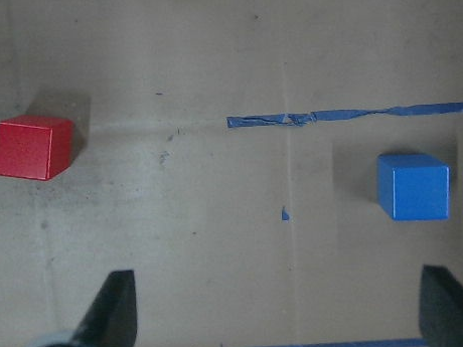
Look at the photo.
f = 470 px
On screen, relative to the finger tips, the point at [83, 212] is higher.
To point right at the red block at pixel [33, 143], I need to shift 194 mm left and 1 mm up.
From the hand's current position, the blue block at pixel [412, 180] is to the right.
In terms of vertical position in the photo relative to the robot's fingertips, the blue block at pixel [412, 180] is further up.
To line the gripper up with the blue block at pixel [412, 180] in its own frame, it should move 135 mm right and 30 mm down.
